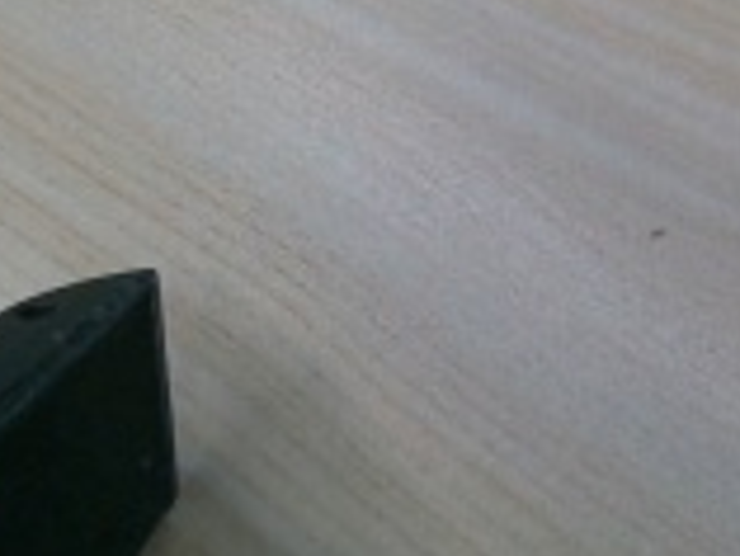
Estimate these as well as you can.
From the camera's point of view, how much farther is the spot at 153,195 than the spot at 501,553? -> Approx. 22 mm
Need depth of the spot at 732,44 from the camera. -> Approx. 115 mm
So how far away from us is the spot at 563,247 in this picture? -> Approx. 108 mm
Any idea how far the spot at 563,247 is from the spot at 501,553? -> Approx. 32 mm
What's the z-distance of the spot at 143,44 from the camera? -> Approx. 127 mm
the depth at the spot at 167,289? -> Approx. 113 mm
Distance from camera to the spot at 73,77: does it exceed 60 mm? Reply YES or NO. -> YES
